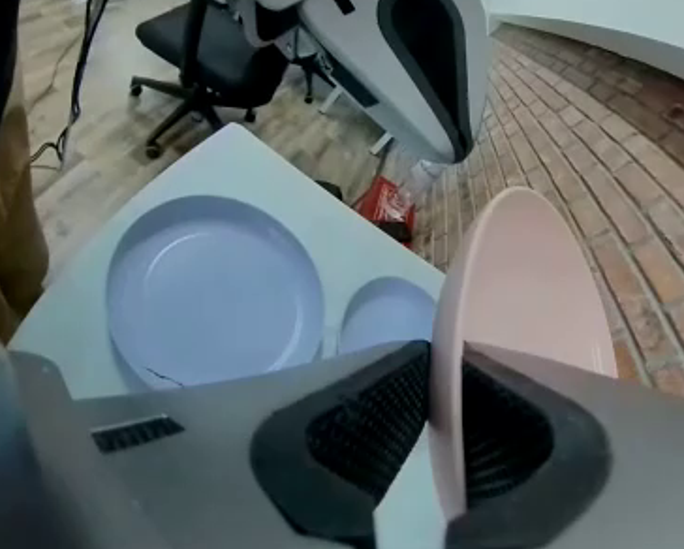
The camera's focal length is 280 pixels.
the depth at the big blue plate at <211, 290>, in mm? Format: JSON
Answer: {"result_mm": 377}
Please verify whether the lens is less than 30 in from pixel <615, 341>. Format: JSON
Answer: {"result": true}
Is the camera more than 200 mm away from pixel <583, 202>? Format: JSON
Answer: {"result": true}
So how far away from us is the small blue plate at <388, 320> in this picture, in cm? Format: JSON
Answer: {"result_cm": 51.6}
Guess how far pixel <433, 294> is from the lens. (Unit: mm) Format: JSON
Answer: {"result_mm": 619}
